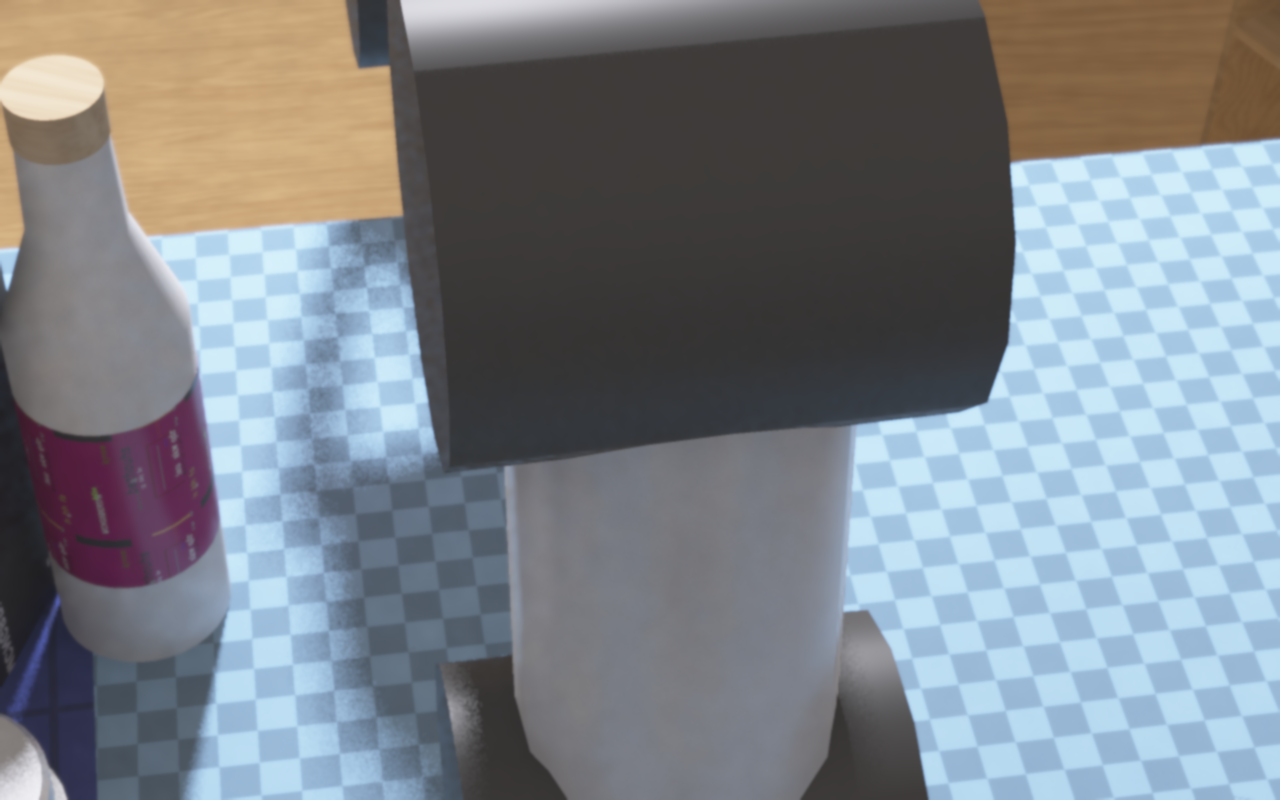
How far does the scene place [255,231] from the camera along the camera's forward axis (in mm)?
1030

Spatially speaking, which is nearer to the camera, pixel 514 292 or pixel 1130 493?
pixel 514 292

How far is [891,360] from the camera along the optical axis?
1.674 feet

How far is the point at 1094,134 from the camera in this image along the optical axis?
1571 millimetres

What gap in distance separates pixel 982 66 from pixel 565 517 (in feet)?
0.454

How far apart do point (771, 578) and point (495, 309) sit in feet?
0.371

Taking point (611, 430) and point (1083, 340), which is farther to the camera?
point (1083, 340)

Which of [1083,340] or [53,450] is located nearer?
[53,450]

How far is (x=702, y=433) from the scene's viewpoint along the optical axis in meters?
0.523

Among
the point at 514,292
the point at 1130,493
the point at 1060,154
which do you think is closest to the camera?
the point at 514,292

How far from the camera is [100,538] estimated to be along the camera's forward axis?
0.825 metres

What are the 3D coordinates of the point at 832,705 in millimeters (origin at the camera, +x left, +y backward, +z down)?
(-48, -622, 76)

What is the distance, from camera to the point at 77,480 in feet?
2.642

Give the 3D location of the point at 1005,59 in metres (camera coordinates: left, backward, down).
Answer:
(-0.223, -1.524, -0.208)

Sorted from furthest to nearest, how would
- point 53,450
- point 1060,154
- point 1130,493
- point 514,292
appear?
point 1060,154 > point 1130,493 > point 53,450 > point 514,292

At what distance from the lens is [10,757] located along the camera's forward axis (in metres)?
0.702

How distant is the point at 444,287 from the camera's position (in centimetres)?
48.3

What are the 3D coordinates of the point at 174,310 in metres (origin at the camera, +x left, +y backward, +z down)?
(0.147, -0.786, -0.028)

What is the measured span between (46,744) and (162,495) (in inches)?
3.95

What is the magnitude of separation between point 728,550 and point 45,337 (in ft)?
0.988

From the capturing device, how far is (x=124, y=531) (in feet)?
2.699

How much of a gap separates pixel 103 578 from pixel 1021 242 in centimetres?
41.1

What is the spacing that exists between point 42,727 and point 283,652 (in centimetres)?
8.6
